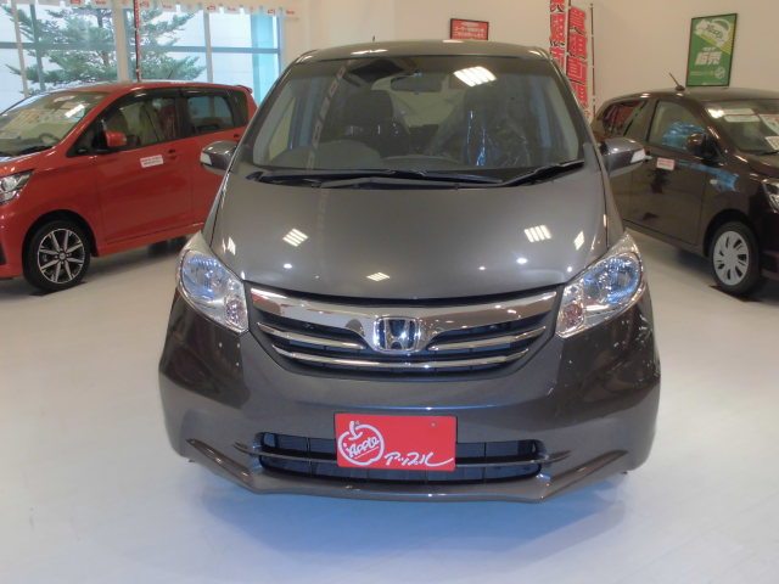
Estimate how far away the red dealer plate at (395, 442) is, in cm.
180.1
